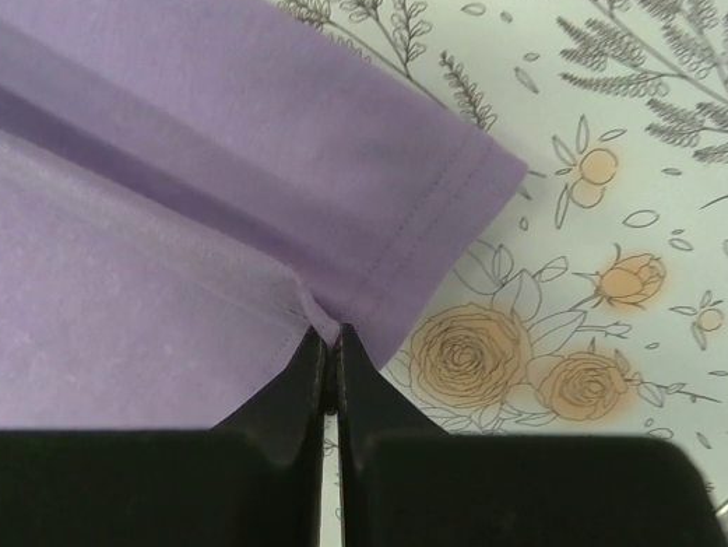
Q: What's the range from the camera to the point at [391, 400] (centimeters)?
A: 9.3 centimeters
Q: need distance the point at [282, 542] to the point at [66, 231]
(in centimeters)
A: 15.0 centimeters
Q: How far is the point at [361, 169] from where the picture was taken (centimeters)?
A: 16.2 centimeters
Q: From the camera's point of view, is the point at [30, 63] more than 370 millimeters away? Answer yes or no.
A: no
